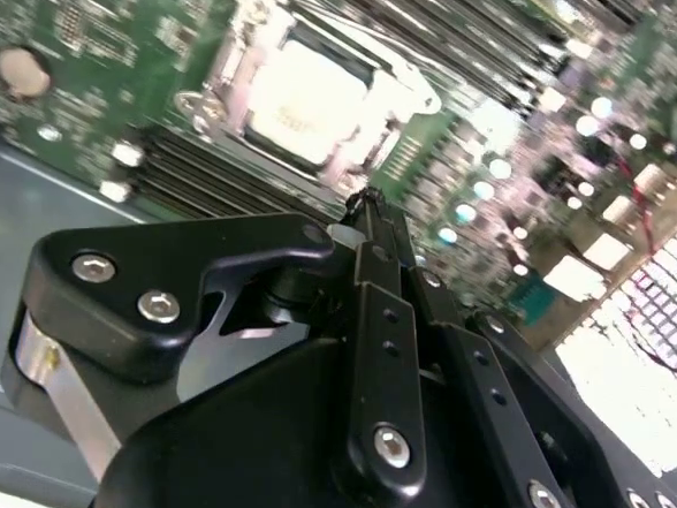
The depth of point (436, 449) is 3.0 in.
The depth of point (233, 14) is 7.5 in.
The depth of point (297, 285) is 4.4 in.
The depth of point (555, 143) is 8.5 in.
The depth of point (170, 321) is 2.9 in.
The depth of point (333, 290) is 4.6 in.
